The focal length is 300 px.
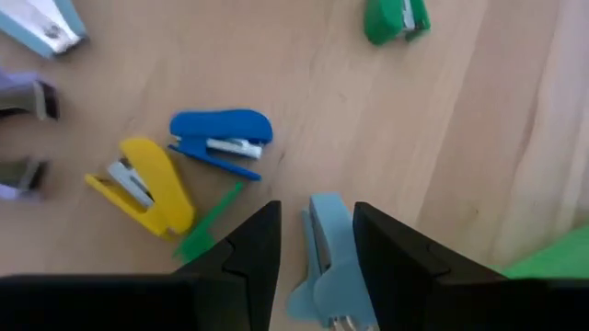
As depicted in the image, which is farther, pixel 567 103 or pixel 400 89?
pixel 567 103

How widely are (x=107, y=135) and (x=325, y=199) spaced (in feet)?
0.305

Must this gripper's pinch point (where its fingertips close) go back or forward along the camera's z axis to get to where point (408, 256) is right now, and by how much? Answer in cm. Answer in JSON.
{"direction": "back", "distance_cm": 4.2}

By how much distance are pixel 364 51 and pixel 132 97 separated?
0.110 m

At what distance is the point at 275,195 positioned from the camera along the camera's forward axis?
0.133 metres

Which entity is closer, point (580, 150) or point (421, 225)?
point (421, 225)

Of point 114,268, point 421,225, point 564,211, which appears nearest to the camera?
point 114,268

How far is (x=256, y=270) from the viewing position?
66mm

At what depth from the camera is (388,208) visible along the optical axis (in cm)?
14.4

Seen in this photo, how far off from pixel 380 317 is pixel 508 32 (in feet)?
0.590

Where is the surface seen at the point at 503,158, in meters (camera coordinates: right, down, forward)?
(0.116, -0.004, 0.163)

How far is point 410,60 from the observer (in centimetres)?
15.5

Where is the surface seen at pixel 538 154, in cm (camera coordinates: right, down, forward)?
(14.0, -0.6, 16.9)

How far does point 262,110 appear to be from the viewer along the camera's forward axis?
5.31 inches

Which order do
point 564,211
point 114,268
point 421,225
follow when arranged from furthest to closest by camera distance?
point 564,211, point 421,225, point 114,268

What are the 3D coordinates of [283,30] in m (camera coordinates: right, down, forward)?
(-0.004, -0.064, 0.141)

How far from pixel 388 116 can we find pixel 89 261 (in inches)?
5.69

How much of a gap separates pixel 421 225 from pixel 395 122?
5.3 centimetres

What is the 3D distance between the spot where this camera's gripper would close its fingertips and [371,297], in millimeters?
32

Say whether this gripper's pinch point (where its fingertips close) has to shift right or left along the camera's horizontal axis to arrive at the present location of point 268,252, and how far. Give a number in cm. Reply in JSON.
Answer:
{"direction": "left", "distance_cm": 1.7}

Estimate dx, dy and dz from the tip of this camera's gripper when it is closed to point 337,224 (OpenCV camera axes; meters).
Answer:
(0.007, 0.005, 0.009)

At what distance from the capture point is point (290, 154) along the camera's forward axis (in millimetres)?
136

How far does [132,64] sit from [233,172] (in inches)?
2.43

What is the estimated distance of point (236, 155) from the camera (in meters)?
0.129

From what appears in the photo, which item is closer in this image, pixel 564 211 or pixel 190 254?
pixel 190 254

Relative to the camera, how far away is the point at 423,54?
0.515ft

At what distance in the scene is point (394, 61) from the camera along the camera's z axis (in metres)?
0.153
